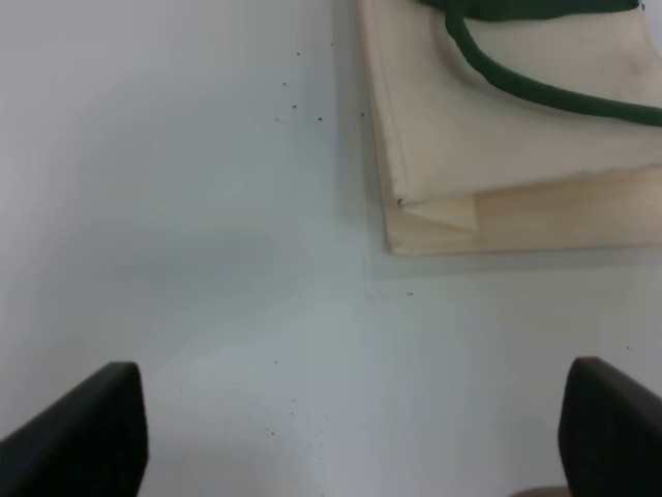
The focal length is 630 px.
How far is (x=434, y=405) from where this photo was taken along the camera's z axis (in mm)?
368

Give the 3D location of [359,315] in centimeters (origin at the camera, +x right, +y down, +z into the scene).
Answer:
(1.4, 4.0, 39.7)

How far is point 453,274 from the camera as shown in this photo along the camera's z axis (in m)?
0.414

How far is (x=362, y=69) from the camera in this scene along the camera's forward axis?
20.14 inches

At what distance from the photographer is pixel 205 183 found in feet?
1.476

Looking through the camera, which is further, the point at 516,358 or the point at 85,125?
the point at 85,125

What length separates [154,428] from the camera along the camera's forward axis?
0.359 metres

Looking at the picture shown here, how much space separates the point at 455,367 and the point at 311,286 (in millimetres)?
104

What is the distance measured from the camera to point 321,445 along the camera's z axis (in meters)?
0.355

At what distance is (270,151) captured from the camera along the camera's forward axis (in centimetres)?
46.6

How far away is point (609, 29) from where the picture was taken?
50.7cm

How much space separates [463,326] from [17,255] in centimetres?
29.5

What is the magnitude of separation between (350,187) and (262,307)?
4.38 inches

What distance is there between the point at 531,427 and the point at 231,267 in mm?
209

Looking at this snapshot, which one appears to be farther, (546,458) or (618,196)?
(618,196)

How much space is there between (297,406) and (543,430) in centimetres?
14.2

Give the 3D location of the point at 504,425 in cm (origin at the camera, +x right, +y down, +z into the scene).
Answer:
(9.6, 9.9, 36.3)

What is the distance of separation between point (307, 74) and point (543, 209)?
215 mm

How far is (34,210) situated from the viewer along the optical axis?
1.431 ft

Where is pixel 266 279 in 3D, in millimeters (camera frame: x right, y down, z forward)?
(-46, 17, 410)

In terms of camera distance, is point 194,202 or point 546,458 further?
point 194,202
